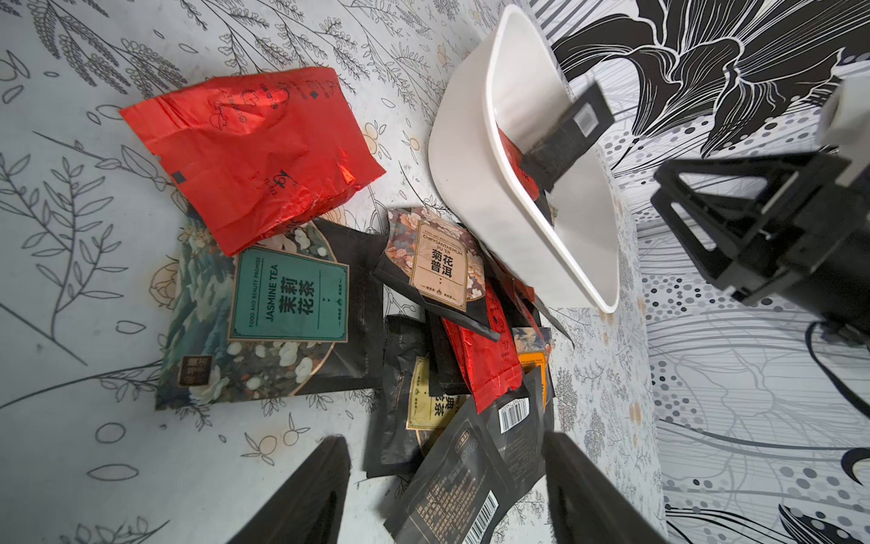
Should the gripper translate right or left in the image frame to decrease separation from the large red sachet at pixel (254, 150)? Left
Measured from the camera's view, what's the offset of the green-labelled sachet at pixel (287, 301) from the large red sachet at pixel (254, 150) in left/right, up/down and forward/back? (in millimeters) Right by 7mm; down by 57mm; forward by 12mm
